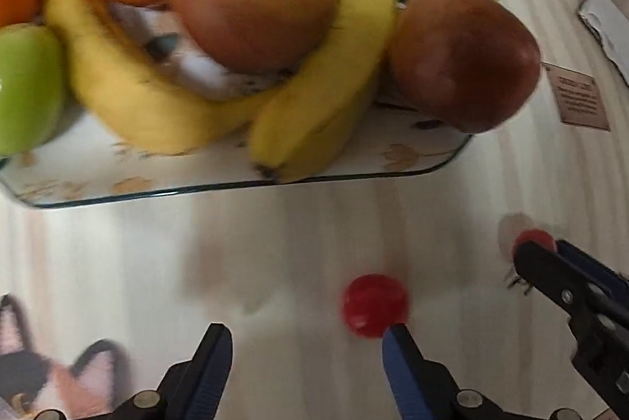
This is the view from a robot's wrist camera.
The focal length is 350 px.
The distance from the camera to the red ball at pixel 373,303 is 14.2 cm.
